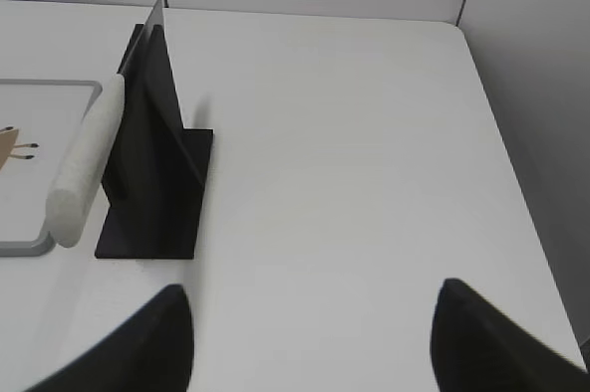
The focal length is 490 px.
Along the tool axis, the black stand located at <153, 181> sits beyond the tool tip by 0.267 m.
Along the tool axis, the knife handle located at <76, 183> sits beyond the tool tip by 0.143 m.
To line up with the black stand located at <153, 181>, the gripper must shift left.
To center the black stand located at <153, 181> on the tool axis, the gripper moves 0.123 m to the left and 0.058 m down.
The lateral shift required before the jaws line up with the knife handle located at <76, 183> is 0.121 m to the left.
